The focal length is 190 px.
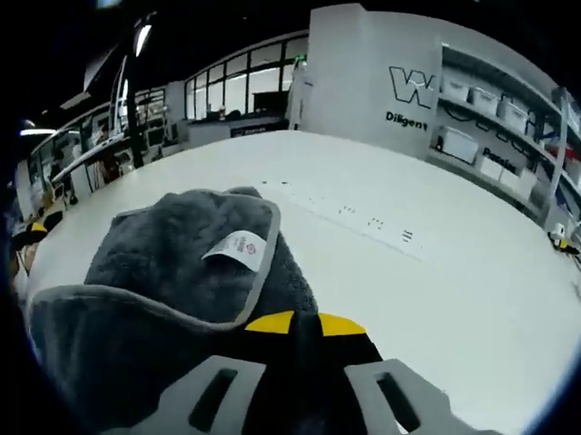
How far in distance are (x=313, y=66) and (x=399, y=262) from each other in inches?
109.25

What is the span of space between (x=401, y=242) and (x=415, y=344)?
0.13 metres

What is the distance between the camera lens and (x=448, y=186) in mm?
418

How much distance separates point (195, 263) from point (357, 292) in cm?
13.0

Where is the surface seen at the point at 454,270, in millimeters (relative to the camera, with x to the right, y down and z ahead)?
(175, 51, 164)

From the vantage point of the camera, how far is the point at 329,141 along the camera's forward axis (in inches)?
27.25

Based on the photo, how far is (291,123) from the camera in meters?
2.21

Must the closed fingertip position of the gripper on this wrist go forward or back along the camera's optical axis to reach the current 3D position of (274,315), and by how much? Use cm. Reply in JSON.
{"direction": "back", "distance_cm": 3.2}

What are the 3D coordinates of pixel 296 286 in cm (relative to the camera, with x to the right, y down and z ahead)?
(-0.4, 4.3, 13.0)

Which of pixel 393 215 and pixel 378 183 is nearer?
pixel 393 215

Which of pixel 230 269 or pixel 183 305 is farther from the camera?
pixel 230 269

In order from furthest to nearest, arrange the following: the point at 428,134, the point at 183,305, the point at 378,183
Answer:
the point at 428,134, the point at 378,183, the point at 183,305

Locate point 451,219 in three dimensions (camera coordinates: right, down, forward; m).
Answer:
(0.261, -0.011, 0.259)

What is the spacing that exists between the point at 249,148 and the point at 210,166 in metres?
0.19

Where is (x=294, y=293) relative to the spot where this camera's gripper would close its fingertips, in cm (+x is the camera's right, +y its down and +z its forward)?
(-1.6, -0.9, -0.3)

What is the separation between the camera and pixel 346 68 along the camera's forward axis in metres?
1.77

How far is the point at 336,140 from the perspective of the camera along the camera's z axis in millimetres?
729

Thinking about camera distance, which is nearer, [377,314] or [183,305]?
[183,305]

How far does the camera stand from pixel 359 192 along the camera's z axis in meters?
0.31

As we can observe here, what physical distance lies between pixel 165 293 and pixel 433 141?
7.805 feet

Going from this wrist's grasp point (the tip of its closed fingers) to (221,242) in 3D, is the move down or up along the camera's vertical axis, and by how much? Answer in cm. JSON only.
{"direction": "up", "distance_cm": 4.2}

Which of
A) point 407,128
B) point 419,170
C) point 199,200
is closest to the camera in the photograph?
point 199,200

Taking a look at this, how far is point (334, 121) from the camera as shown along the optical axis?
223.6cm

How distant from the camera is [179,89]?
13.182 feet

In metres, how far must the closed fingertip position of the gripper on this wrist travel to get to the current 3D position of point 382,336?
0.06

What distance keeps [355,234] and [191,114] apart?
6975 millimetres

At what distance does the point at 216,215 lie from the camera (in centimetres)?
16.4
